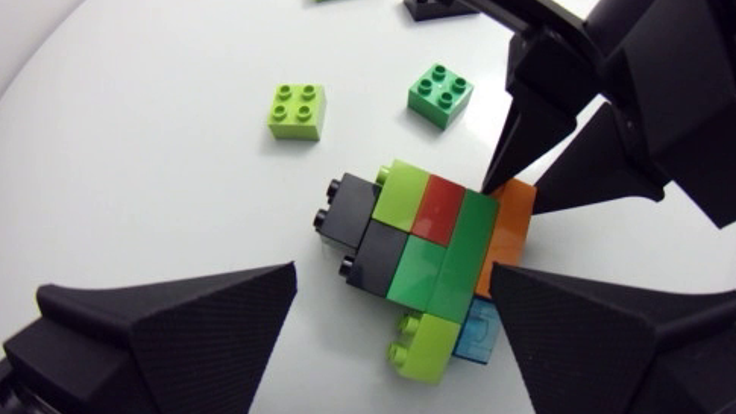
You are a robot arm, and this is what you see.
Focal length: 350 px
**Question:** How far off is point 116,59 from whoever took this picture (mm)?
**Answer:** 264 mm

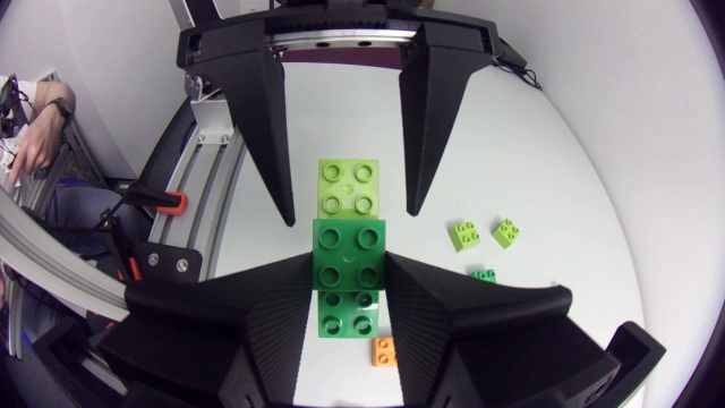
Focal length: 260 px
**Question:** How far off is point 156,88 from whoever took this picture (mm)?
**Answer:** 1078 mm

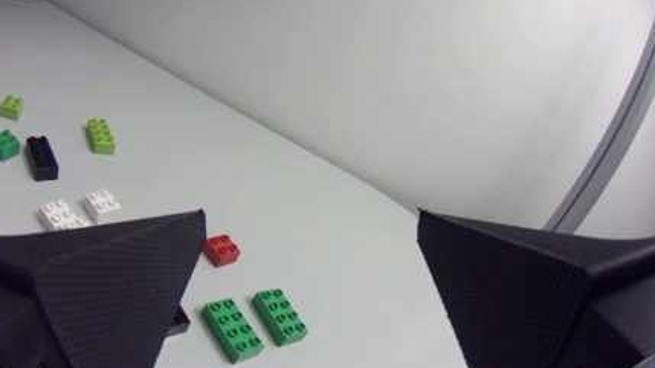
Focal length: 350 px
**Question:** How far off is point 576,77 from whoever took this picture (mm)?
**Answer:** 706 mm

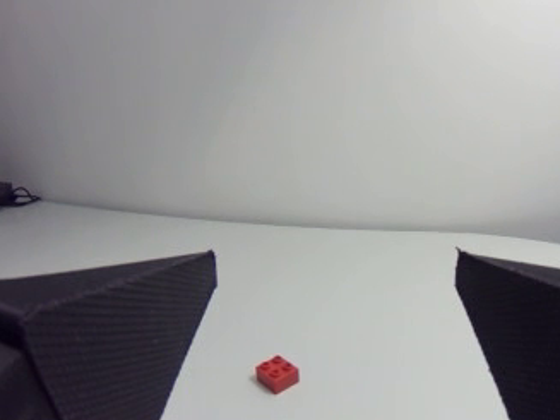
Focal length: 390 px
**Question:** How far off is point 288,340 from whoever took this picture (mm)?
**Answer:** 451 mm

